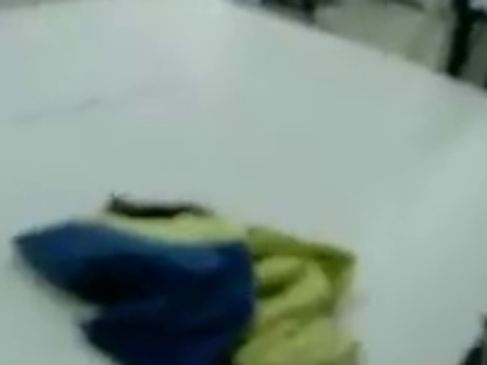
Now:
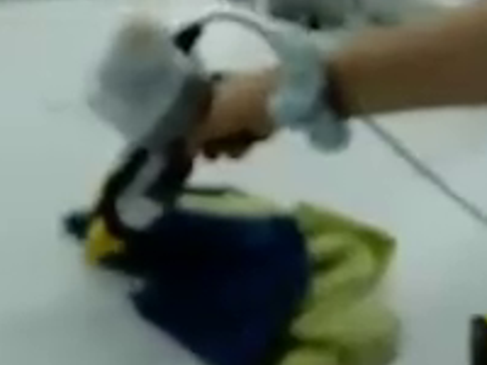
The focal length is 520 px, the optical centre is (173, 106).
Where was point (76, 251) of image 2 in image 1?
[36, 275]
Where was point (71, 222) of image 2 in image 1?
[32, 243]
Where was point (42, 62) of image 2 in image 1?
[17, 77]
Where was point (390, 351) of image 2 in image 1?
out of view
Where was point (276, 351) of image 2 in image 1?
out of view
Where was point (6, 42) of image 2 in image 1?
out of view
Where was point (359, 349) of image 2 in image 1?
out of view
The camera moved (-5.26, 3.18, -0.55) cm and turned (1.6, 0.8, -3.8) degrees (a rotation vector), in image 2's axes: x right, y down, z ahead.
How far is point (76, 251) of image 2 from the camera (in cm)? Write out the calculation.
Same point in image 1: (36, 275)
Lens distortion: too large to triangulate
Estimated depth ≈ 42.6 cm
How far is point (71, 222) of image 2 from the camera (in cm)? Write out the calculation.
Same point in image 1: (32, 243)
Lens distortion: too large to triangulate
Estimated depth ≈ 45.6 cm
